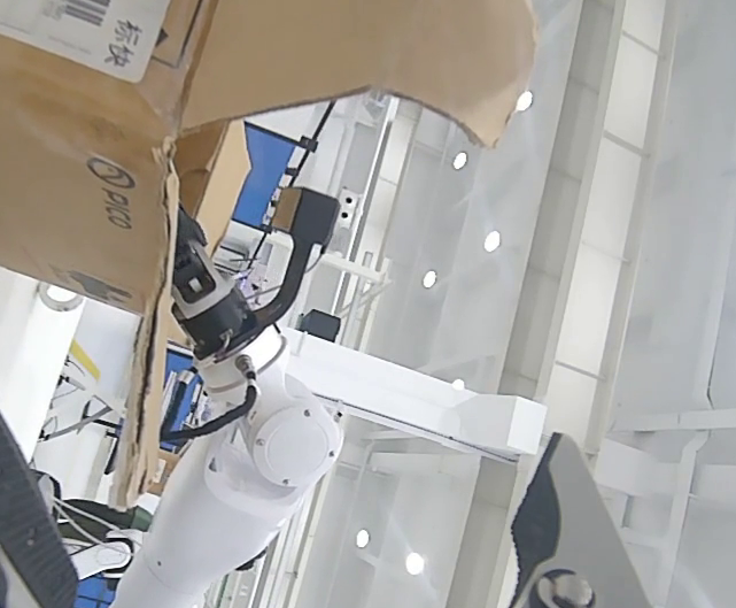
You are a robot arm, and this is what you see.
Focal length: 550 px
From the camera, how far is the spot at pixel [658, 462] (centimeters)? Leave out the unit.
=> 492.0
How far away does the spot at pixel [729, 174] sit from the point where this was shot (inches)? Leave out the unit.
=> 202.1
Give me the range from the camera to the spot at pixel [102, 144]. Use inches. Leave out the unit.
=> 7.5
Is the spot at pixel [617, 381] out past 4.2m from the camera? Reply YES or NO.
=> YES
